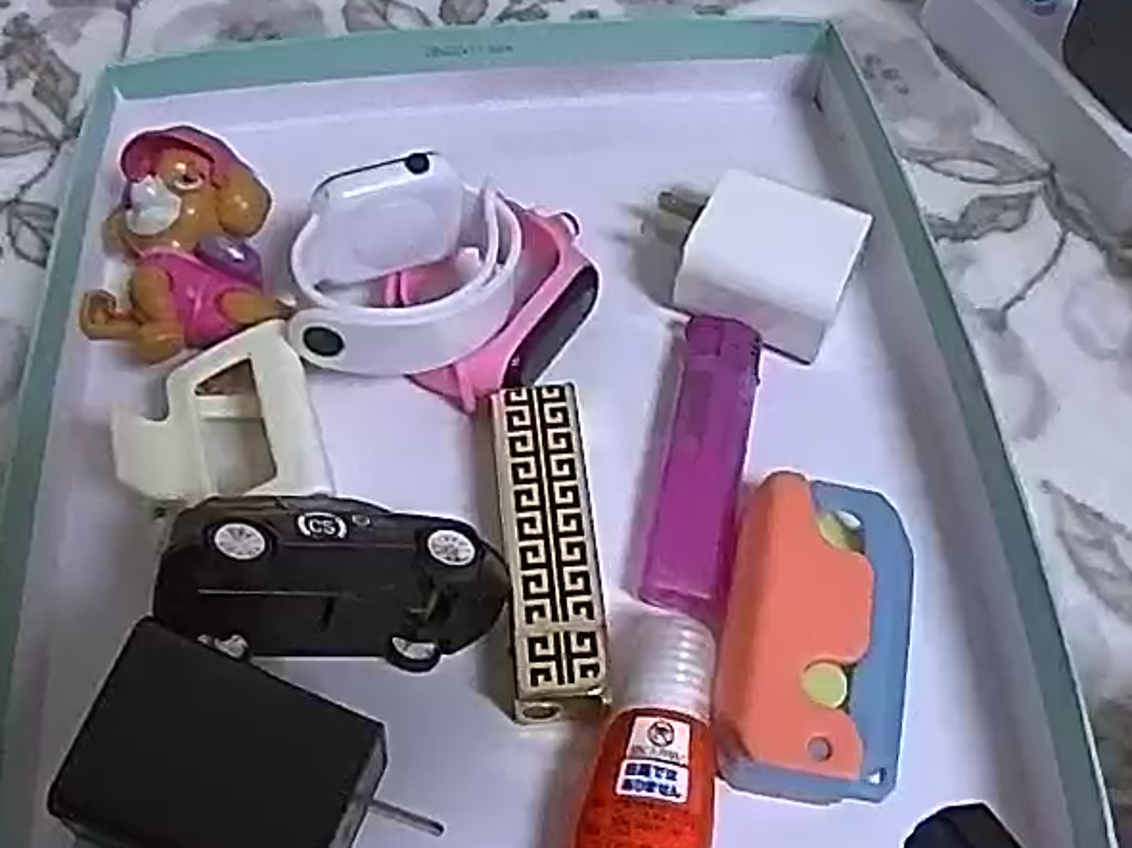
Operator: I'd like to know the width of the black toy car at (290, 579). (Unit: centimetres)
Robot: Somewhere near 3.3 cm.
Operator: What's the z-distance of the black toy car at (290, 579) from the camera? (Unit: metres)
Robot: That's 0.231 m.
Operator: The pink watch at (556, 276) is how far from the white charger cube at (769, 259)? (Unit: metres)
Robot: They're about 0.054 m apart.
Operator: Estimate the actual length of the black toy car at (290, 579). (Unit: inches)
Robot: I'd say 2.9 in.
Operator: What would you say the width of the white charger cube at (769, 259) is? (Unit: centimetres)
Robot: Around 4.3 cm across.
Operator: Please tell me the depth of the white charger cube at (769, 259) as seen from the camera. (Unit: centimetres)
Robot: Its depth is about 28.4 cm.
